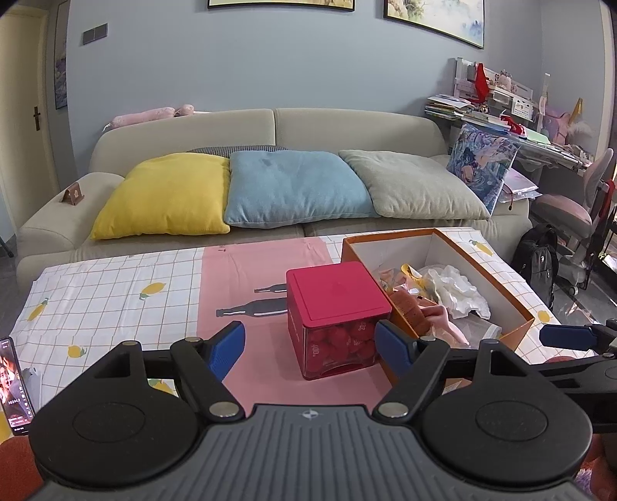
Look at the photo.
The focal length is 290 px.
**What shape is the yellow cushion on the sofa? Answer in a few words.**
Roughly rectangular, with soft edges

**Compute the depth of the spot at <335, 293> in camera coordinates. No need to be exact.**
15 inches

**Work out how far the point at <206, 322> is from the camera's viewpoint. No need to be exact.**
19 inches

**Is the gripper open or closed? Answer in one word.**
Open

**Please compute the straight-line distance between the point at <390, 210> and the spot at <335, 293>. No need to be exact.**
19 inches

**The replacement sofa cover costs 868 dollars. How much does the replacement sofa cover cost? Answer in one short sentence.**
The replacement sofa cover costs 868 dollars.

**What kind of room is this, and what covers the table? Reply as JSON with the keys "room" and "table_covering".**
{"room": "living room", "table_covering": "white checked tablecloth with a lemon pattern and a pink strip"}

